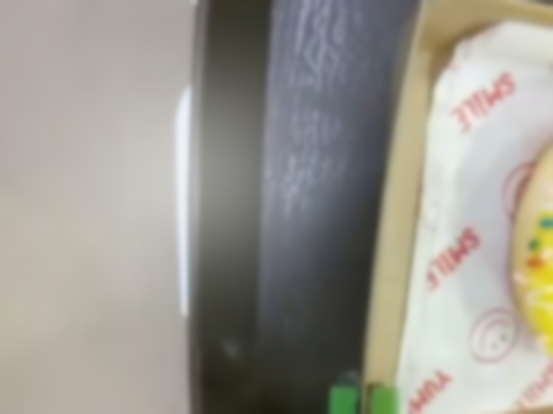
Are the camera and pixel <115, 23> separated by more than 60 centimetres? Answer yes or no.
no
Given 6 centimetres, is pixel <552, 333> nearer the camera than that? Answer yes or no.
no
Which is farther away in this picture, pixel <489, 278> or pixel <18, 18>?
pixel <18, 18>
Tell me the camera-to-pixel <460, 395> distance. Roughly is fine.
16 centimetres
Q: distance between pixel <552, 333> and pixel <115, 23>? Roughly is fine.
38 centimetres
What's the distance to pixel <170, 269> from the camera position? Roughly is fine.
44 centimetres
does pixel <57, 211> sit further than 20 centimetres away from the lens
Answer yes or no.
yes
